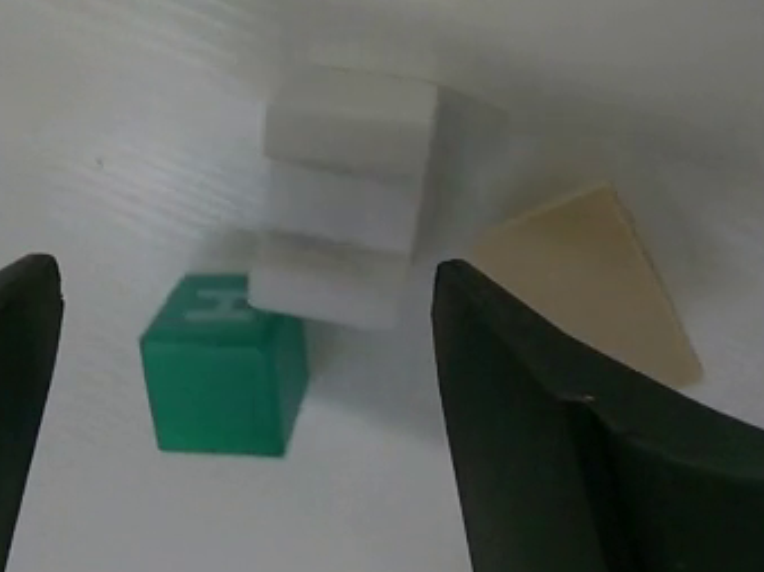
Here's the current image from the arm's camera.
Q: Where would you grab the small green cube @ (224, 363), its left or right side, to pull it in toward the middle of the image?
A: right
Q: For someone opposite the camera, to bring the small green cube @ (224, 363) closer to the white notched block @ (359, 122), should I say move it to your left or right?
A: left
